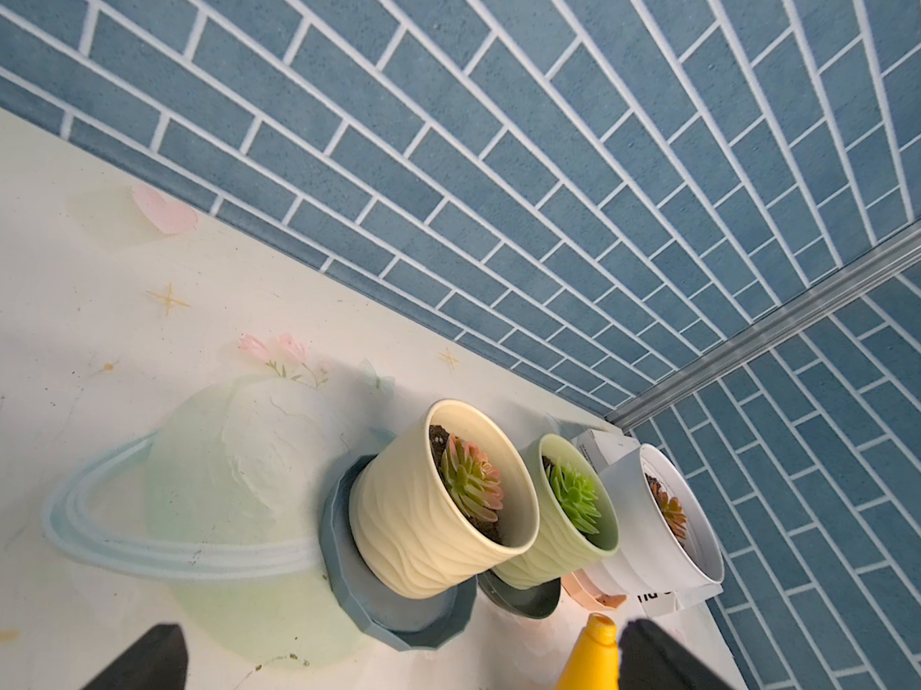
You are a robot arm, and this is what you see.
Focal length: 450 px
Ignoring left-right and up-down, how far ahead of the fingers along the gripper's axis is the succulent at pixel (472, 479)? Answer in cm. 18 cm along the approach axis.
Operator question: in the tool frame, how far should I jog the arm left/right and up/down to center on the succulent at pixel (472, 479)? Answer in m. The gripper should go 0.05 m right and 0.11 m down.
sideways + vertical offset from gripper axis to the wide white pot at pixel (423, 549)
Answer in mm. Go 14 mm right and 130 mm down.
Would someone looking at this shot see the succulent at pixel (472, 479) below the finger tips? No.
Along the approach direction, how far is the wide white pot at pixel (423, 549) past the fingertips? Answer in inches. Close to 6 in.
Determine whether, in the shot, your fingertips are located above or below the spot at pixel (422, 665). In the shot, the fingertips are above the spot at pixel (422, 665).
